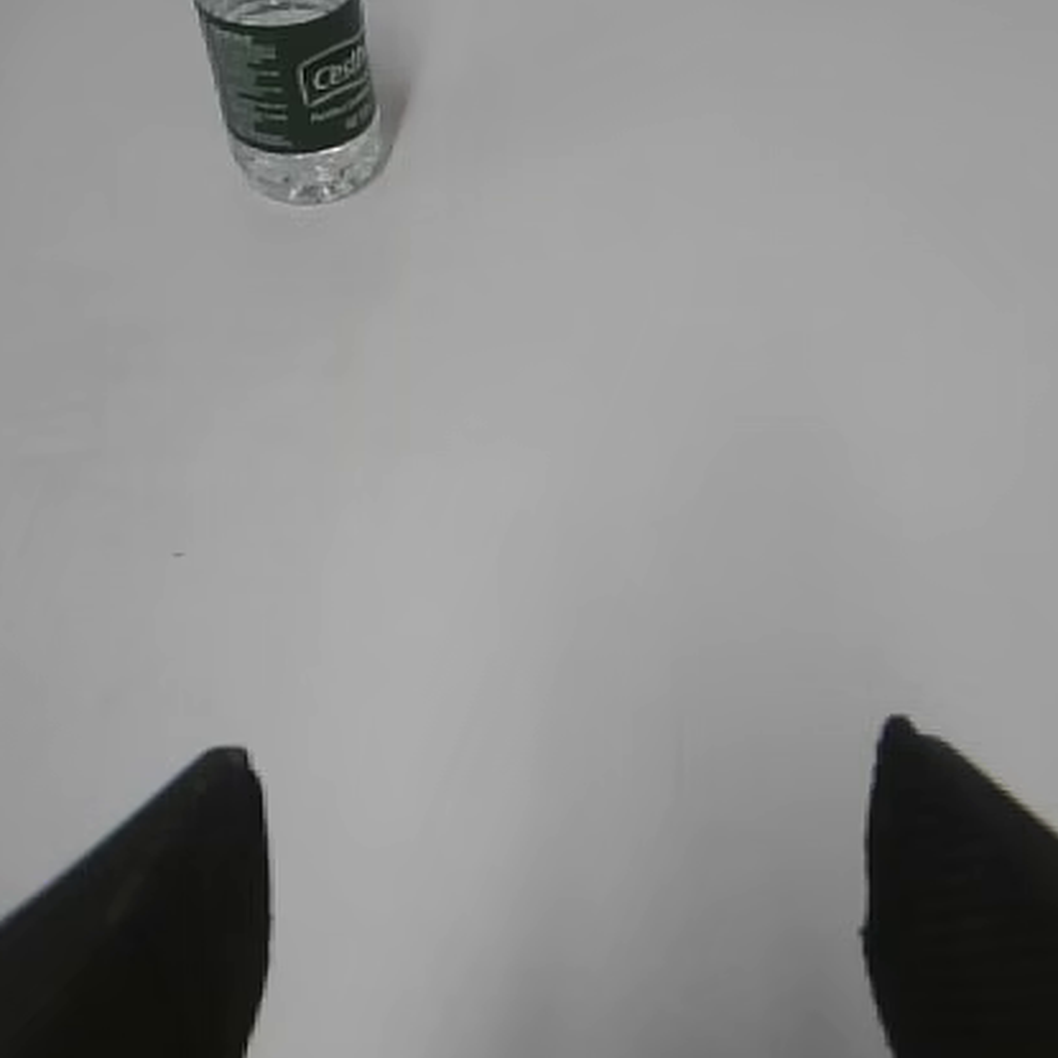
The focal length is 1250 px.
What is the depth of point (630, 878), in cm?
34.8
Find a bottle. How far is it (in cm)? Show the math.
Pixel: (291, 82)
Edges: (219, 99), (370, 74)
Size in the image = sqrt((370 - 219)**2 + (99 - 74)**2) = 153 px
True size ~ 5.8 cm
Depth = focal length * true size / size in the image = 1250 * 5.8 / 153 = 47.4 cm
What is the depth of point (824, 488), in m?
0.43
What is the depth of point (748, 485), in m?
0.43
